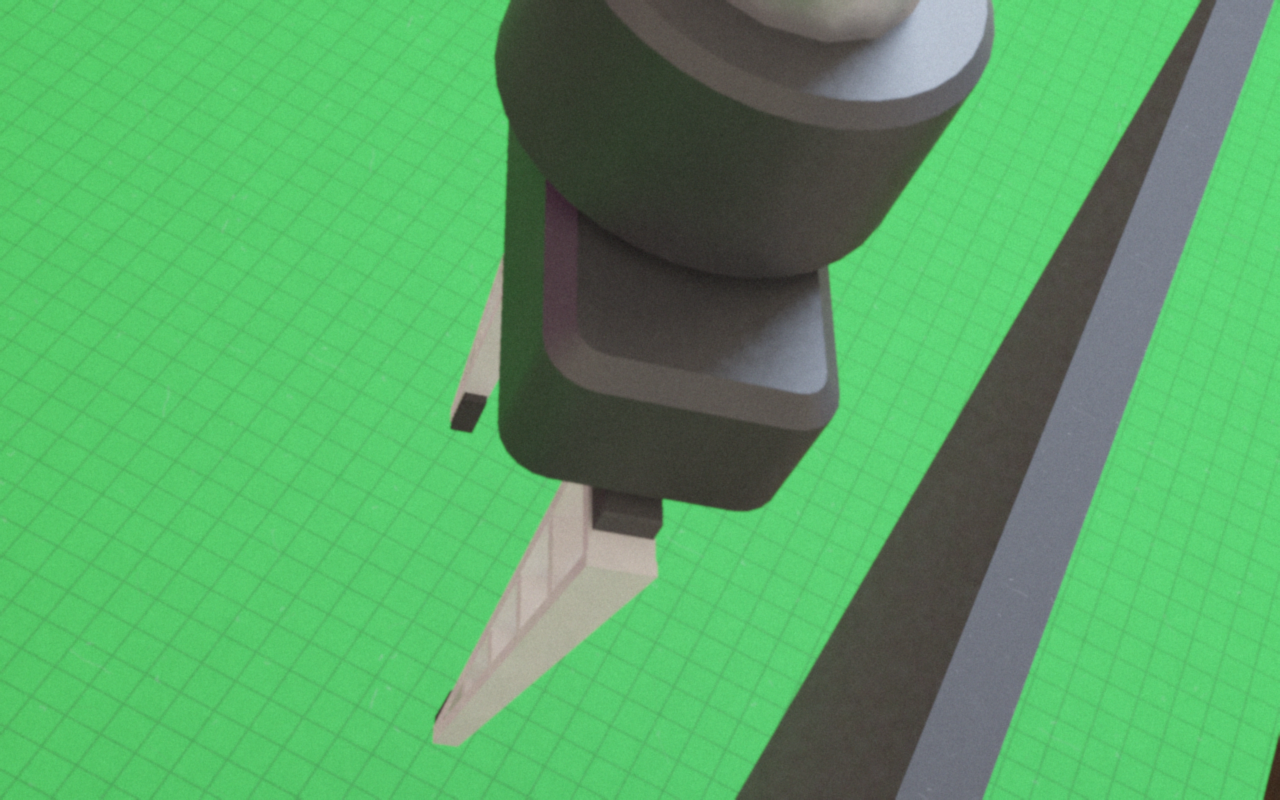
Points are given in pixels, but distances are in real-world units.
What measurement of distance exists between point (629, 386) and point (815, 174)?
4.3cm

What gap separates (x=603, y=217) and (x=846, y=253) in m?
0.042

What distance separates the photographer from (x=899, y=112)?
0.283m

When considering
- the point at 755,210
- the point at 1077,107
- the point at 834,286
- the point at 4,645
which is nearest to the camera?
the point at 755,210

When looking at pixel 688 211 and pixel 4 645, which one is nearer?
pixel 688 211

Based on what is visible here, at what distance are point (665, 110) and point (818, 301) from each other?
0.160ft

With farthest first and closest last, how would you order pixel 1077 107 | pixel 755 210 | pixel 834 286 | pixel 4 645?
pixel 1077 107, pixel 834 286, pixel 4 645, pixel 755 210

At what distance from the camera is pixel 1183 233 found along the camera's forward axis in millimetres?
629

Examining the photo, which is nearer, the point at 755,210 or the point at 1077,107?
the point at 755,210

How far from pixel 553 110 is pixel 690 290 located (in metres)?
0.036

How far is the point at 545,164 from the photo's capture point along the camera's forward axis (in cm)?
30.2

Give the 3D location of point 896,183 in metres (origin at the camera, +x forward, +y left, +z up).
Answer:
(0.303, -0.040, 0.034)

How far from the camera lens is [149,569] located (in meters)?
1.409

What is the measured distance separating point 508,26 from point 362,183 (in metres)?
1.409

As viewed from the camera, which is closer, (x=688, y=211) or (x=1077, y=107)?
(x=688, y=211)

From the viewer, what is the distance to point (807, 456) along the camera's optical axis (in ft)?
5.306

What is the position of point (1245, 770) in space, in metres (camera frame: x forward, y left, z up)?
(1.521, -0.479, -0.293)

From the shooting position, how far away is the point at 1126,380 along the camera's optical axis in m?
0.582

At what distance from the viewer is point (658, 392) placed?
29.5cm

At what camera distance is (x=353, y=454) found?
1.513 meters

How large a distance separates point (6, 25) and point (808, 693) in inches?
40.69

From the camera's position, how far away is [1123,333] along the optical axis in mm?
594

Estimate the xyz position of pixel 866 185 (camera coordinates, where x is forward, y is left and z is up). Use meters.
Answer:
(0.295, -0.035, 0.033)
